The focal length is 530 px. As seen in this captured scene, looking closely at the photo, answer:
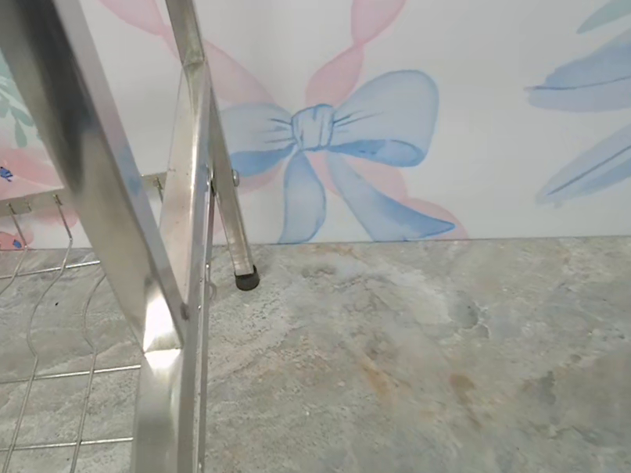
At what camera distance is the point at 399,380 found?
29.9 centimetres

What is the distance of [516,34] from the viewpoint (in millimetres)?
307

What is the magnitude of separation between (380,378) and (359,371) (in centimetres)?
1.2

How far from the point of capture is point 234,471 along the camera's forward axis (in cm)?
26.4

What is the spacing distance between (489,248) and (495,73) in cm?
10.2

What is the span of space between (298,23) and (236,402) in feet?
0.67

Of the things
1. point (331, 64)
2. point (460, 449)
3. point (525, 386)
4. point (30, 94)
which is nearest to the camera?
point (30, 94)

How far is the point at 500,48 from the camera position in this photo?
0.31 metres

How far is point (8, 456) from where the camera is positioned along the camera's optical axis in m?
0.27

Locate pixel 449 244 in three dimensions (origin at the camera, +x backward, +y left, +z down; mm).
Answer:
(-368, -82, 6)

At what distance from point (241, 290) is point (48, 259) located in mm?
165

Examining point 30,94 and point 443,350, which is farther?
point 443,350

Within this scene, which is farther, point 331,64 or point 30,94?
point 331,64

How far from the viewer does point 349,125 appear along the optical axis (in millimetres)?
341

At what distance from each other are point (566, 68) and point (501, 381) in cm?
16.0

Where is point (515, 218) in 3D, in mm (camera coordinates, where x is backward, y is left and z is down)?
(-377, -124, -10)

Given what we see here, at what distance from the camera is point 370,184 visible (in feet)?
1.21

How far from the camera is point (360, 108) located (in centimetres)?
33.5

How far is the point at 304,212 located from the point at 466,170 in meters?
0.11

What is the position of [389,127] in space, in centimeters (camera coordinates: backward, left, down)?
(-34.2, -4.1, -6.2)

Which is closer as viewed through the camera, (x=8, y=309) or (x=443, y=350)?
(x=443, y=350)

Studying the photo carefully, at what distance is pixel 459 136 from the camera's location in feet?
1.13

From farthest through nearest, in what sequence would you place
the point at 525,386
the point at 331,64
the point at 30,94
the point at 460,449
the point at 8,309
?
the point at 8,309
the point at 331,64
the point at 525,386
the point at 460,449
the point at 30,94
